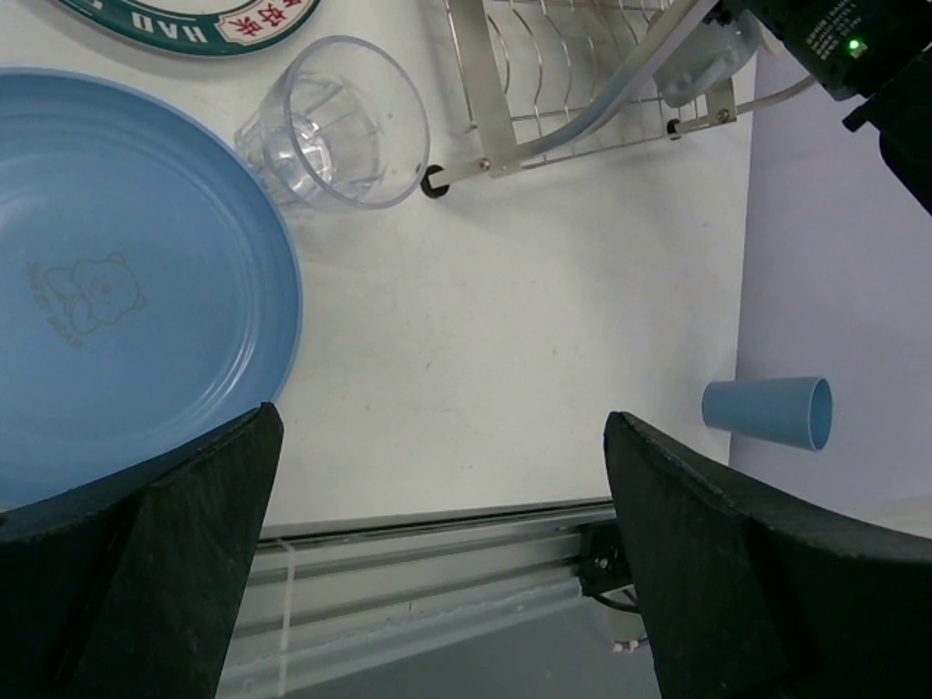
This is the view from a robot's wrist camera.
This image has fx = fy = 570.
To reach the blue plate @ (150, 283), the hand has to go left.
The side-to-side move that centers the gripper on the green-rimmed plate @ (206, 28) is 136 mm left.
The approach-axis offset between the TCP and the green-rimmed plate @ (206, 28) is 244 mm.
